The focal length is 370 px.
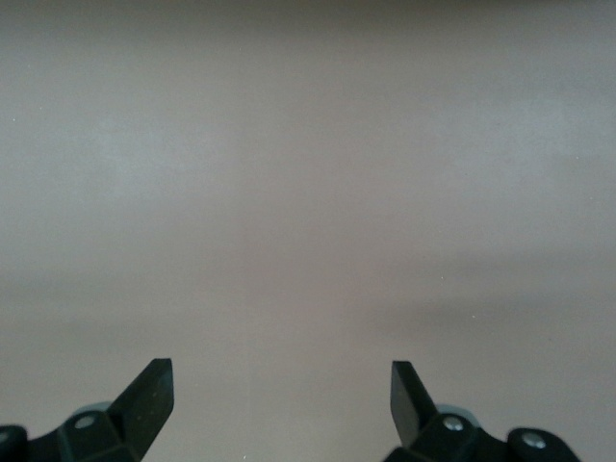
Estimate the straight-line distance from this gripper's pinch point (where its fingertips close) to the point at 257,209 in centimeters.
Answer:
40.7

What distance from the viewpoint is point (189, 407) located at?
58.9cm

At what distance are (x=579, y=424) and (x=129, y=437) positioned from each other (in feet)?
2.373

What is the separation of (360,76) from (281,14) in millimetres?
141

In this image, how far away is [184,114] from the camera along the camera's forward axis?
21.19 inches

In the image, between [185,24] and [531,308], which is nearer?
[185,24]

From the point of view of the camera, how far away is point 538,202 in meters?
0.553

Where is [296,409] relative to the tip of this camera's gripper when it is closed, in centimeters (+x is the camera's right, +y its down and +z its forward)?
(-1.1, 22.2, 42.5)

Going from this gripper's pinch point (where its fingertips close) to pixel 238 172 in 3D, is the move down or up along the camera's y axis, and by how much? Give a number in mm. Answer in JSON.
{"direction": "up", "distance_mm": 148}

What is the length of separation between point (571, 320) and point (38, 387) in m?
0.842

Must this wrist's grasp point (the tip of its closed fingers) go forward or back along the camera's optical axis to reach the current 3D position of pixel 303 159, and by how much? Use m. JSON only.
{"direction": "forward", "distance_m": 0.382}

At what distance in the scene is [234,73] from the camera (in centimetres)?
53.2

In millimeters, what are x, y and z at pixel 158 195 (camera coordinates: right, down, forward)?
(-226, -54, 552)

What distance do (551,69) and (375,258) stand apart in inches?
14.60

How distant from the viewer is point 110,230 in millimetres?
557

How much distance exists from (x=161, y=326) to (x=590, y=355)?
67.2 cm

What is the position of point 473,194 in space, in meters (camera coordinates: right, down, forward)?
(0.242, -0.056, 0.552)

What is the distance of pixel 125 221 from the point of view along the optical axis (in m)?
0.556

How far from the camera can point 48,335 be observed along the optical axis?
0.575 m

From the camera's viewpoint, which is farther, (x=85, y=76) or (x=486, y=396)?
(x=486, y=396)

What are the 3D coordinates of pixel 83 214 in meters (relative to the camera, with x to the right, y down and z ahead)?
(-0.341, -0.028, 0.554)

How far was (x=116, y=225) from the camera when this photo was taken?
556 mm

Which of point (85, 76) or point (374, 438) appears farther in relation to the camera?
point (374, 438)

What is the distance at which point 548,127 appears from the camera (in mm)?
541

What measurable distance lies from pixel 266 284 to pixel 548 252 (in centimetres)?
43.1
